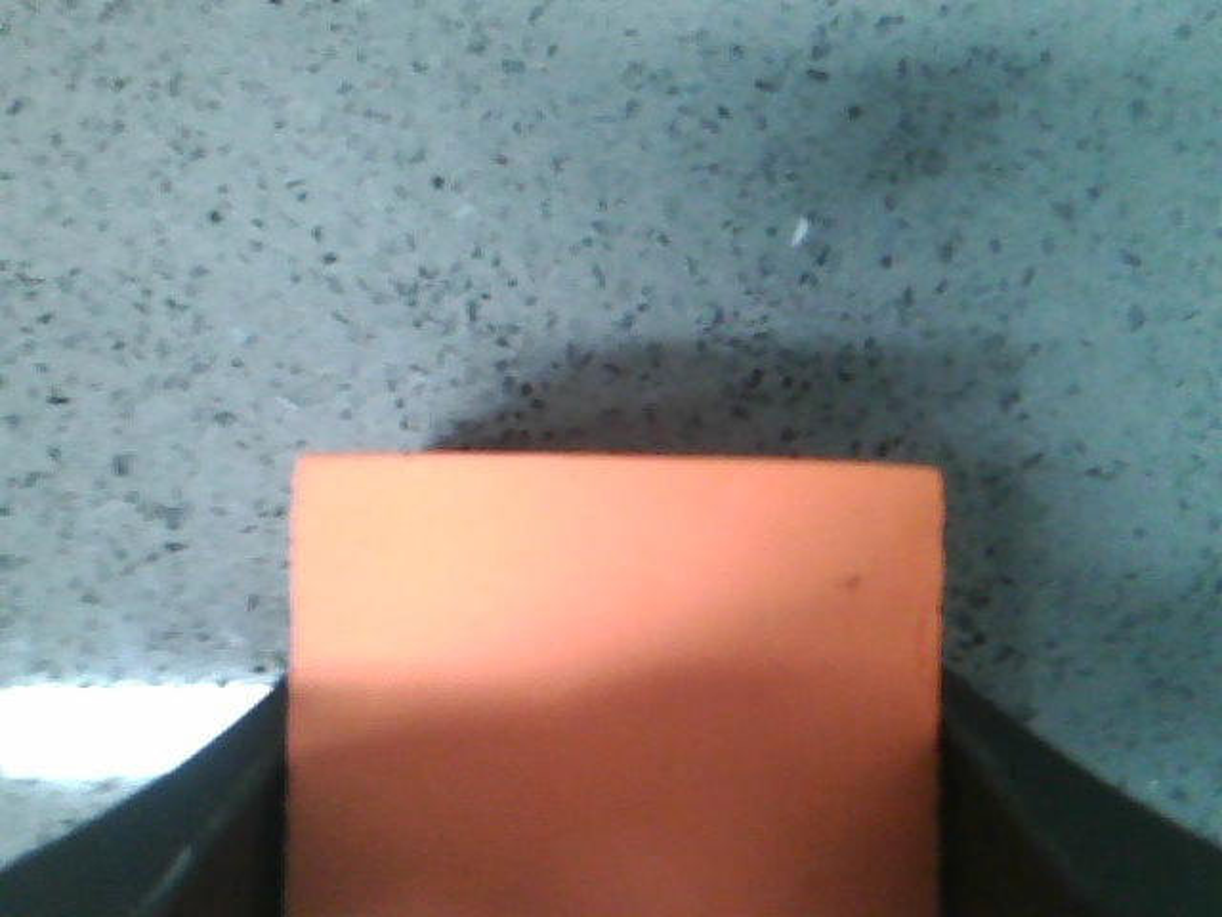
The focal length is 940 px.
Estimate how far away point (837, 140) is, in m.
0.15
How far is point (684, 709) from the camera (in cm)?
8.7
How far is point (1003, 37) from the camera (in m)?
0.15
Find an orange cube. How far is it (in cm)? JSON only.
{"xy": [613, 633], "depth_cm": 8.6}
